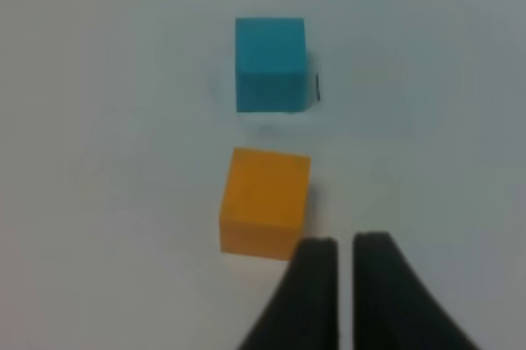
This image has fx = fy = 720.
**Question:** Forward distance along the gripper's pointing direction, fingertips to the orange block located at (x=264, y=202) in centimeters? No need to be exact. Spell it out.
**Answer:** twenty-one centimetres

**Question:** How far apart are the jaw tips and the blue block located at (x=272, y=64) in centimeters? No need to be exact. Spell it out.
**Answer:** twenty-nine centimetres

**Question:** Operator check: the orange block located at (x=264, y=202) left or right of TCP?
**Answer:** left

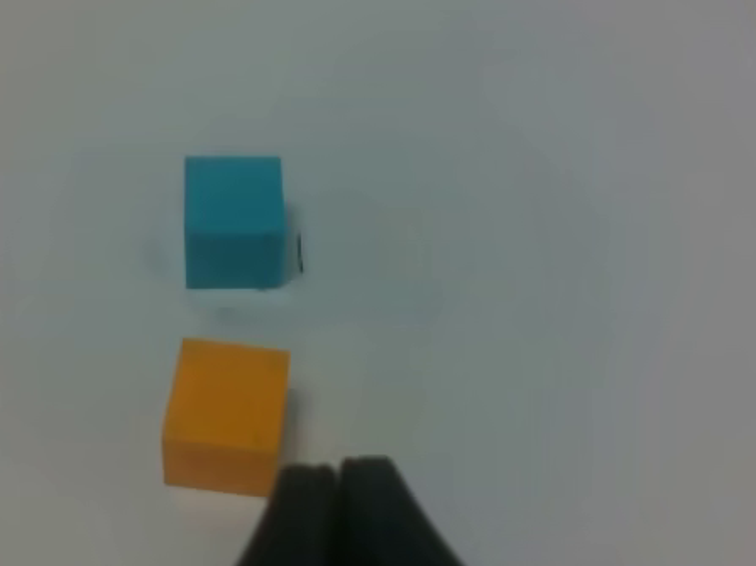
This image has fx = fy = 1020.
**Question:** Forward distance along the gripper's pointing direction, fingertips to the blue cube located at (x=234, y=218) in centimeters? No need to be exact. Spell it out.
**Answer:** twenty-eight centimetres

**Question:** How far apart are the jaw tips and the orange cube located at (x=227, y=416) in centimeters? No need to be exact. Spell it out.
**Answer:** twenty-four centimetres

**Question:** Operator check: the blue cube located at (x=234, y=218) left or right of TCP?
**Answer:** left

